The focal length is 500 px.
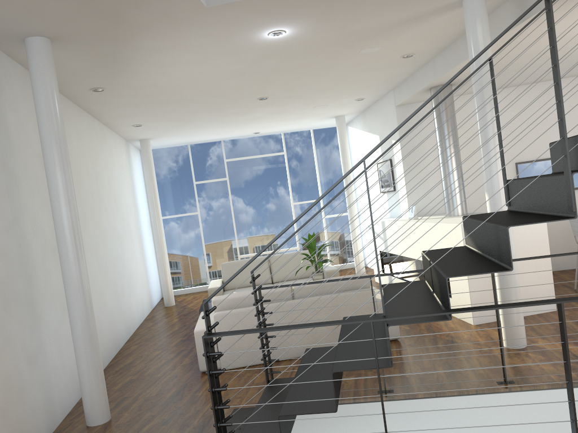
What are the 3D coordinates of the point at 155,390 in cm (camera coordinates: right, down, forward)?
(-96, 116, 362)

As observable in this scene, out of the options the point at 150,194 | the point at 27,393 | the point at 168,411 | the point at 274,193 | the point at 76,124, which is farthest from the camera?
the point at 274,193

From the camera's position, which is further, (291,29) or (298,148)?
(298,148)

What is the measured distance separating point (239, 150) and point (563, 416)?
6.42m

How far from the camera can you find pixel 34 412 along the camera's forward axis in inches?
114

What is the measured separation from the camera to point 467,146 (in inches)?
234

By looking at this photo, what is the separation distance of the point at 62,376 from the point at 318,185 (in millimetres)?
5705

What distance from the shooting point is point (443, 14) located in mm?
3625

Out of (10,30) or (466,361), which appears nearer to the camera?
(10,30)

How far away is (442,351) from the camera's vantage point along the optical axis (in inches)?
141

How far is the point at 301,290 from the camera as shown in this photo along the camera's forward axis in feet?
13.0

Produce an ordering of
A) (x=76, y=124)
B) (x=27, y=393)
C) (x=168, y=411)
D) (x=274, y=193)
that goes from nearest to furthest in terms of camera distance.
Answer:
(x=27, y=393)
(x=168, y=411)
(x=76, y=124)
(x=274, y=193)

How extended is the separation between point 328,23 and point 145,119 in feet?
9.90

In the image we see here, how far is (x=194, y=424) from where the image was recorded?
2.92 metres

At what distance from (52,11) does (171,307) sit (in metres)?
4.93

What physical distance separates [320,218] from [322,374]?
6061 mm

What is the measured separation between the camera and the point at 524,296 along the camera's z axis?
4.18 meters

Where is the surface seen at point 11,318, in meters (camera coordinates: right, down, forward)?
(-1.53, 0.49, 2.76)

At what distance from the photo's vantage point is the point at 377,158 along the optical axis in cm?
279

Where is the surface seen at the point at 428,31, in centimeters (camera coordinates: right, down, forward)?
(110, -157, 396)

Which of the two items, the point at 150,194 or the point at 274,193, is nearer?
the point at 150,194

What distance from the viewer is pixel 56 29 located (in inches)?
116

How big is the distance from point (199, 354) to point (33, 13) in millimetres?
2510
